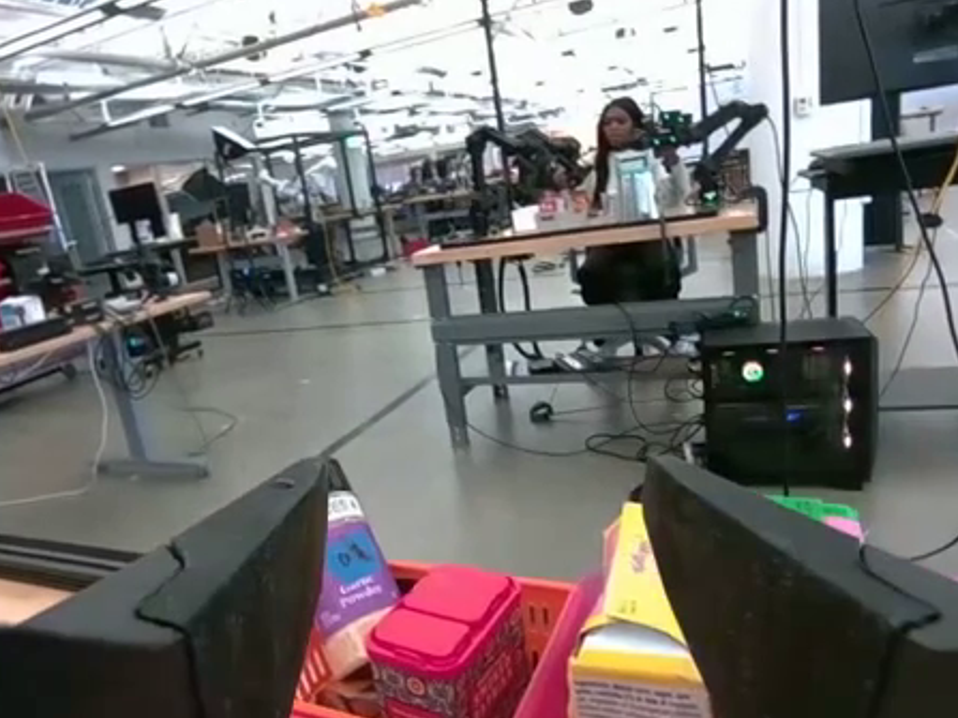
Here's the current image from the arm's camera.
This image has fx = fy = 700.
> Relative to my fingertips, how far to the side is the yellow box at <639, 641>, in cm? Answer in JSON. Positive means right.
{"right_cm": 5.1}
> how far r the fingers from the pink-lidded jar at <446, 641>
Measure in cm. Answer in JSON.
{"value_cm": 18.5}
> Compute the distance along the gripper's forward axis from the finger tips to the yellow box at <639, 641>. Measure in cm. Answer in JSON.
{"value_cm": 5.5}
